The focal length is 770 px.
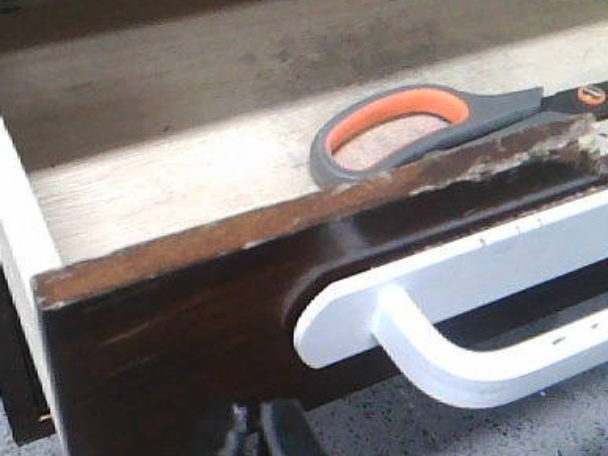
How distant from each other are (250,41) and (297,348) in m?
0.20

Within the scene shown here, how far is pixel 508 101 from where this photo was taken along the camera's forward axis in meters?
0.31

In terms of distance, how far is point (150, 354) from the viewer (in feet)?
0.53

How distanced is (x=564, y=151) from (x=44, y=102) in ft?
0.64

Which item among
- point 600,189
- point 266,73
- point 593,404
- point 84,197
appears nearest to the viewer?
point 600,189

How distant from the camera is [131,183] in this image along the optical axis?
0.885ft

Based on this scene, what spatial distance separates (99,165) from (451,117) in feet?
0.46

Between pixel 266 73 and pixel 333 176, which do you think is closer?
pixel 333 176

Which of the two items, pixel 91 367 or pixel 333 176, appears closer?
pixel 91 367

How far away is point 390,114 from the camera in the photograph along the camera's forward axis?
0.31 meters

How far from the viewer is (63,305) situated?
0.14 m

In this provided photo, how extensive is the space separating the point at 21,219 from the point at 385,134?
169 mm

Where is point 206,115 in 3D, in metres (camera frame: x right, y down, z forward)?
(-0.038, -0.044, 0.303)

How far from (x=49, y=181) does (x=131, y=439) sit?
11.8cm

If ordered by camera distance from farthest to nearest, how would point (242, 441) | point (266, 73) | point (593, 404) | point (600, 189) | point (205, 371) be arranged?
point (593, 404), point (266, 73), point (600, 189), point (205, 371), point (242, 441)

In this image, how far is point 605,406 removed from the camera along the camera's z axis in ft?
1.20

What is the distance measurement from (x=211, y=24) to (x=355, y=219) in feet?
0.69

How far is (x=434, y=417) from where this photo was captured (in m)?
0.35

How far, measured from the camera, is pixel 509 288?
209 mm

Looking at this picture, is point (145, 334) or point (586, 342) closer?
point (145, 334)

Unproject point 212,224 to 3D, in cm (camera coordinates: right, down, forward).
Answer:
(-1.9, -0.1, 15.7)

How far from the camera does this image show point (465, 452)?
0.34 metres

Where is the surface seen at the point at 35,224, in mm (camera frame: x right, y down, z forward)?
(-62, -1, 174)
